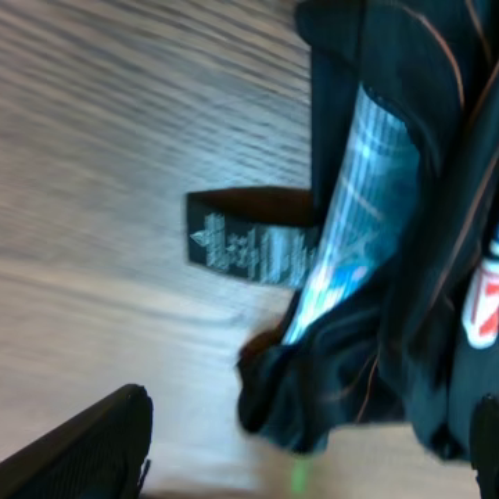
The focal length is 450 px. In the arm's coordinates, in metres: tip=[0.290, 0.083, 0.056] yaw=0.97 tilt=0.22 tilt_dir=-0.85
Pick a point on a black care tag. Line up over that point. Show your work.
Black care tag: pixel (262, 251)
Where the gripper would land: (323, 239)
Offset right in the image ≈ -0.020 m
Offset up in the image ≈ -0.008 m
Image right, in the arm's axes = (cos(yaw), sin(yaw)) = (cos(0.97), sin(0.97)) = (0.565, 0.825)
Image up, in the arm's axes = (-sin(yaw), cos(yaw)) = (-0.825, 0.565)
Move = offset right × image right + offset up × image up = -0.020 × (0.565, 0.825) + (-0.008) × (-0.825, 0.565) = (-0.005, -0.021) m
New position = tip + move = (0.290, 0.083) + (-0.005, -0.021) = (0.285, 0.062) m
Length of the move = √((-0.005)² + (-0.021)²) = 0.022 m
Already lined up (within 0.02 m)? 0.022 ≥ 0.02, so no
